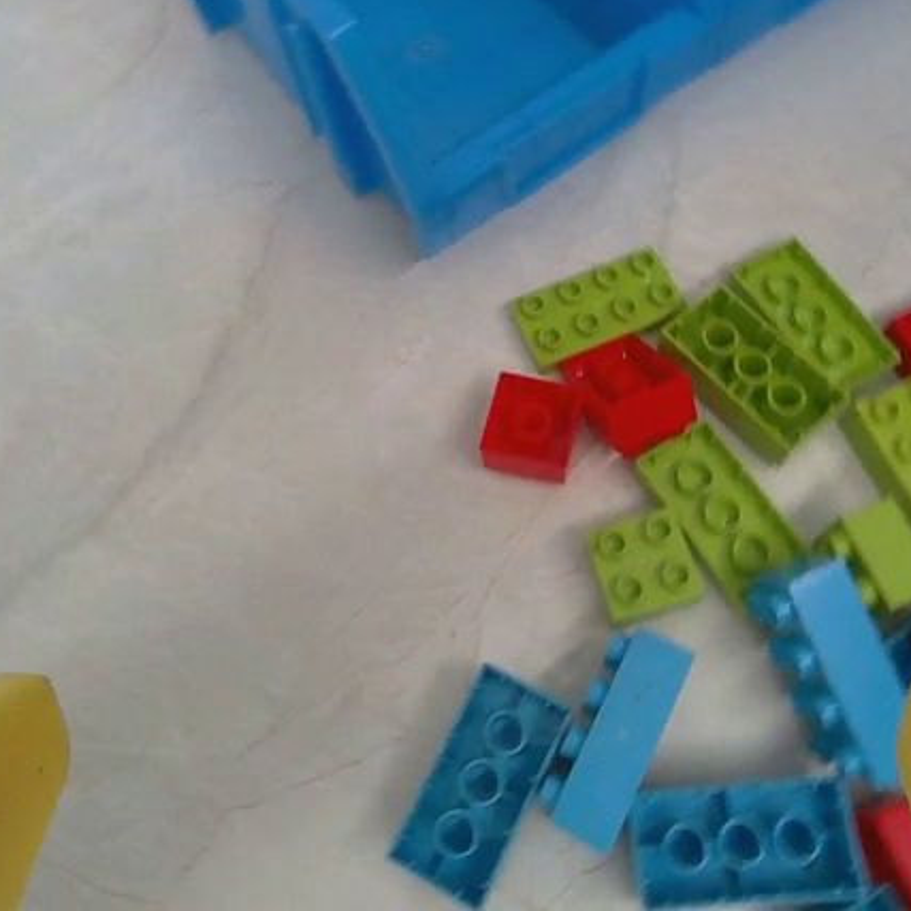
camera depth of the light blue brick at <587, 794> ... 9 in
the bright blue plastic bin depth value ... 16 in
